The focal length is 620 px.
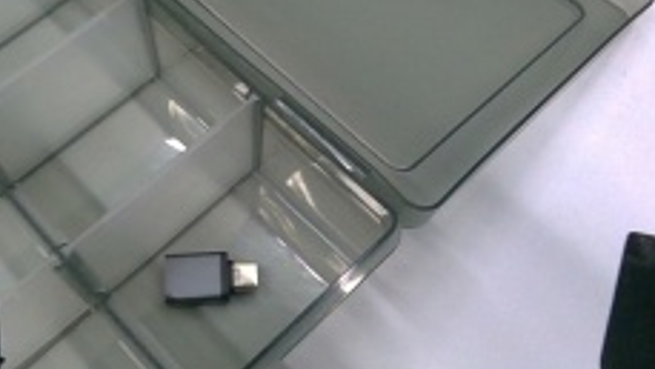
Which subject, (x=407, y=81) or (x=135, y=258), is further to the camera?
(x=407, y=81)

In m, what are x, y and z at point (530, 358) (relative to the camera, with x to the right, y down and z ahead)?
(0.056, 0.049, 0.184)

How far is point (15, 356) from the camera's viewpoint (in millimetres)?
156

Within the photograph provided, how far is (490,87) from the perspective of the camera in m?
0.21

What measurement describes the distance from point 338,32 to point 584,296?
113 millimetres

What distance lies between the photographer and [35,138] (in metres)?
0.18

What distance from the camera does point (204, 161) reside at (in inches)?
6.36

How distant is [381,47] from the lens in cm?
21.7

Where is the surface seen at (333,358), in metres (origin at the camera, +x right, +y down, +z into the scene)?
(0.001, 0.049, 0.177)

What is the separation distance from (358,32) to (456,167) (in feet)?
0.20

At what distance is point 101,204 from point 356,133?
0.08 metres

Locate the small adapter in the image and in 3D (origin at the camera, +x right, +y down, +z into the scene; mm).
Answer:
(207, 278), at (-34, 27, 172)

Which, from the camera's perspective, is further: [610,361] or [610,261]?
[610,261]

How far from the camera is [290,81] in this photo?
206 mm

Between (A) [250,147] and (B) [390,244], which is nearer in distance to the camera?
(B) [390,244]

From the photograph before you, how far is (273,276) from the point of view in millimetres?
183

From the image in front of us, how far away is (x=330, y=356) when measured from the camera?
177 millimetres

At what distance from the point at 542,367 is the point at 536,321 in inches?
0.51
